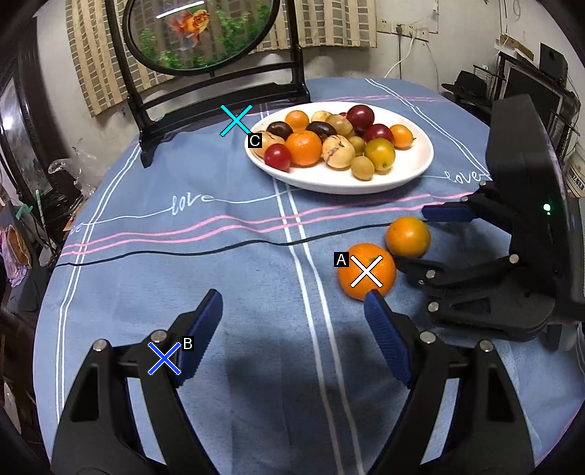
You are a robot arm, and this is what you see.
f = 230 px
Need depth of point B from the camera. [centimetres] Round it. 6
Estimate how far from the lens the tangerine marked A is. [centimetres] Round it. 15
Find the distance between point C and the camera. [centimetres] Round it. 40
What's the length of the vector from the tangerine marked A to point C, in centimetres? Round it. 39
